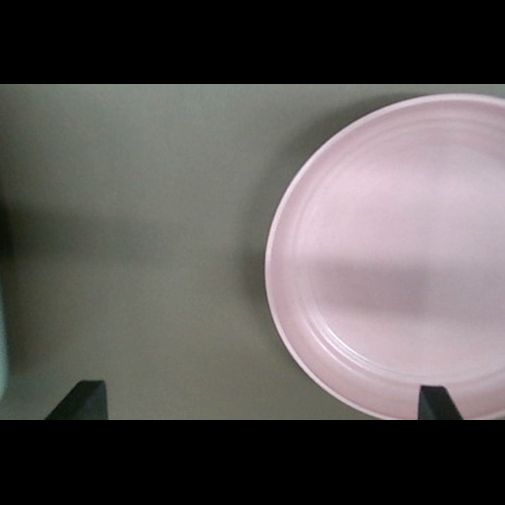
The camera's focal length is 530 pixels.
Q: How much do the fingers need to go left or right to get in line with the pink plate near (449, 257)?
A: Right 10.2 cm.
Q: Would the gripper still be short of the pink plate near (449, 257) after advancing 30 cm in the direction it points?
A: No.
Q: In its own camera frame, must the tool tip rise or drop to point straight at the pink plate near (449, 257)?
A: Up.
